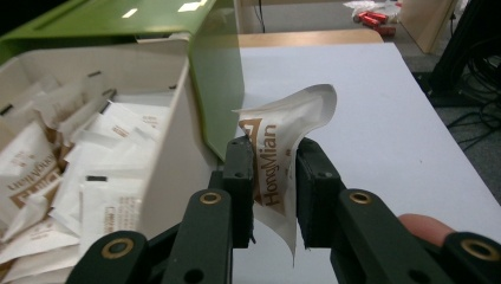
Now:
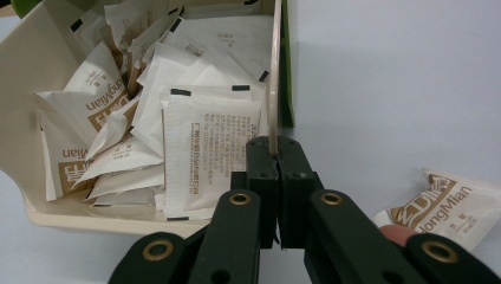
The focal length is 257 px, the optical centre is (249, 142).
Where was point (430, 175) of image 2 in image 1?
hidden
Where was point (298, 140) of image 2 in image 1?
hidden
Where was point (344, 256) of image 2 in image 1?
on the gripper
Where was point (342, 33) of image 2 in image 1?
[282, 88]
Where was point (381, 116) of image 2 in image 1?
hidden
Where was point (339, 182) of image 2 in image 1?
hidden
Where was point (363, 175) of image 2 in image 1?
hidden
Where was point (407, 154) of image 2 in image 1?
hidden
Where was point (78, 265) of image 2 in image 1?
out of view
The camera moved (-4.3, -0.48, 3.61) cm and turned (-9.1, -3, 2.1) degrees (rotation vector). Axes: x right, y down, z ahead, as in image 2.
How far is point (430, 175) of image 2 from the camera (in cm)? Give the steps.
Same point in image 1: hidden, so can't triangulate
Estimated depth ≈ 15.4 cm
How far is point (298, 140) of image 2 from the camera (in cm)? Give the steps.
Same point in image 1: hidden, so can't triangulate
Estimated depth ≈ 20.3 cm
